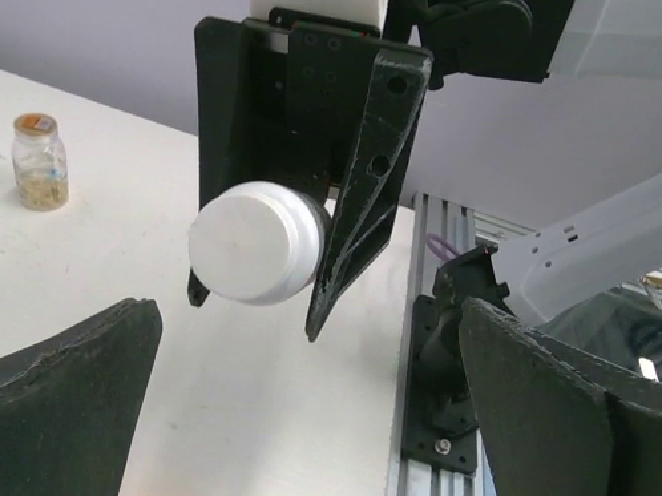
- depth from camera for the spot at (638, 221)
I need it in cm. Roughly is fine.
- approximately 38 centimeters
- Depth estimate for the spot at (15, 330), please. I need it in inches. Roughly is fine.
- approximately 17 inches
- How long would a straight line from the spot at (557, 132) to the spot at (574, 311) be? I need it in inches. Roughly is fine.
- approximately 9 inches
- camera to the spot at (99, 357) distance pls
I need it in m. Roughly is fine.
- approximately 0.11 meters
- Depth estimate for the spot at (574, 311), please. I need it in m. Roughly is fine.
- approximately 0.68 meters
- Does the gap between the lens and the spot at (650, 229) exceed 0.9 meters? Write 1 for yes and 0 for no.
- 0
